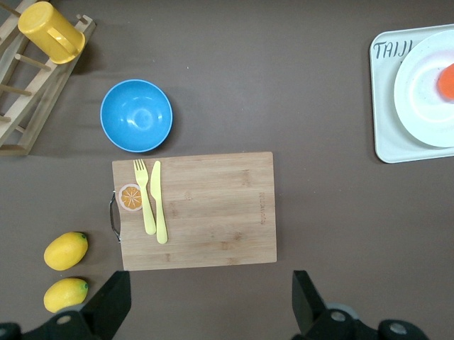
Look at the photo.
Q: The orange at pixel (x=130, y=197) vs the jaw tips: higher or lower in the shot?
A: The orange at pixel (x=130, y=197) is higher in the shot.
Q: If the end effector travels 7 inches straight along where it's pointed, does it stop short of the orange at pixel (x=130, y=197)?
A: Yes.
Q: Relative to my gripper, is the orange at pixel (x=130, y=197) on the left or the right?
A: My answer: left.
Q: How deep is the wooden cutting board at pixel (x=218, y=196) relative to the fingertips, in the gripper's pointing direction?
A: Still 406 millimeters.
